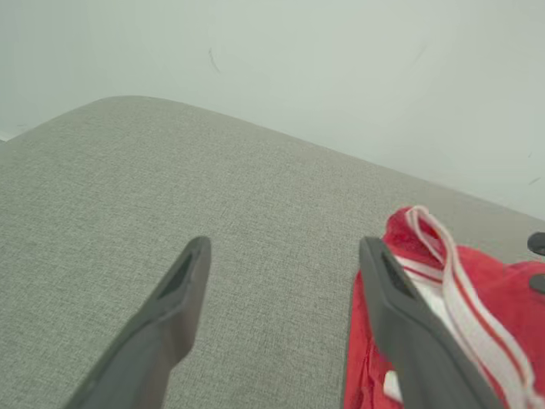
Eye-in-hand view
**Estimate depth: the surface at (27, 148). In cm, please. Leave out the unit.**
33.3

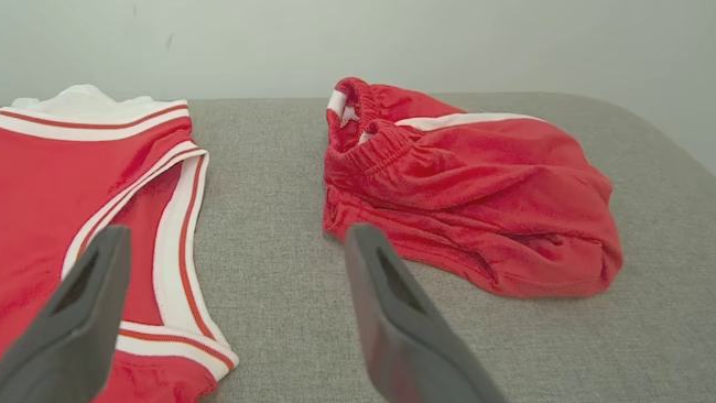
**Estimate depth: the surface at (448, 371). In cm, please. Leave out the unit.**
8.0

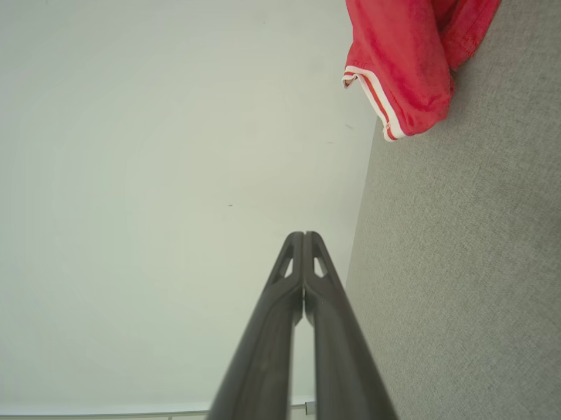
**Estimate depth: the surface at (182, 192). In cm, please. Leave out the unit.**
60.0

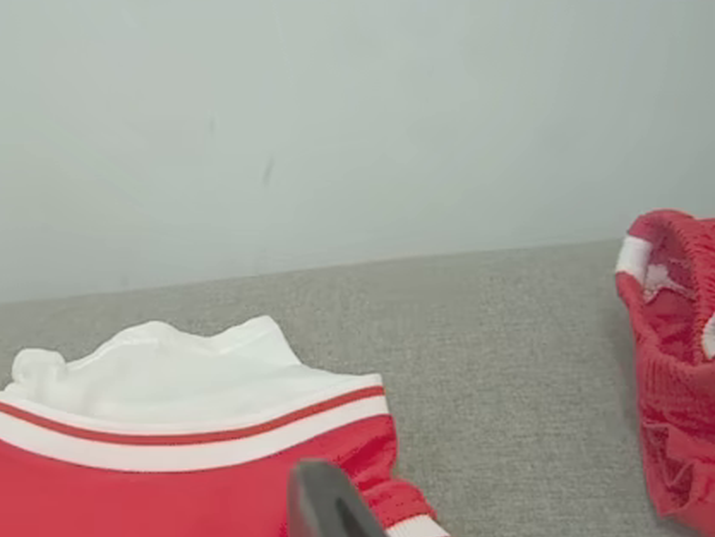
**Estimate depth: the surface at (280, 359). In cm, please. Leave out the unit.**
33.8

